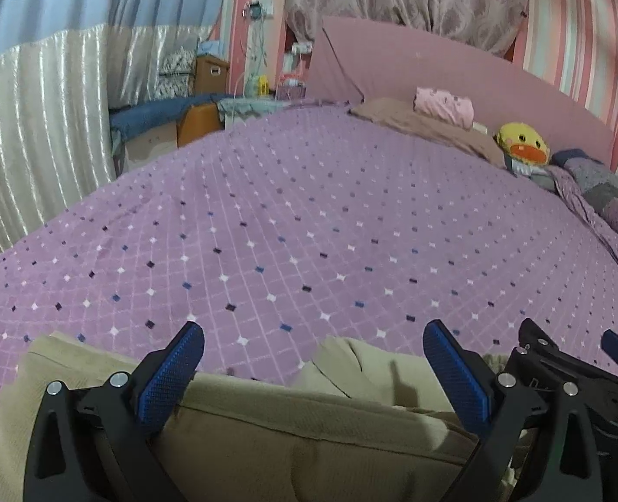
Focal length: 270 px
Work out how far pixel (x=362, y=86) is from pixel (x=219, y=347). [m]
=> The segment joining pixel (x=362, y=86) and pixel (x=219, y=347) has a length of 1.352 m.
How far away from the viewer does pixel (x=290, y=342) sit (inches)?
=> The distance from the camera to pixel (x=290, y=342) is 7.8 in.
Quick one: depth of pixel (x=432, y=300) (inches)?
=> The z-distance from the camera to pixel (x=432, y=300) is 9.8 in.
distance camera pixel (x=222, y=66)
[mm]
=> The range from the camera to pixel (x=222, y=66) is 1303 mm.
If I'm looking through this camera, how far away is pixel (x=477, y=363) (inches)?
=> Pixel (x=477, y=363) appears at a camera distance of 2.9 in.
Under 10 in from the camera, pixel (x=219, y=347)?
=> yes
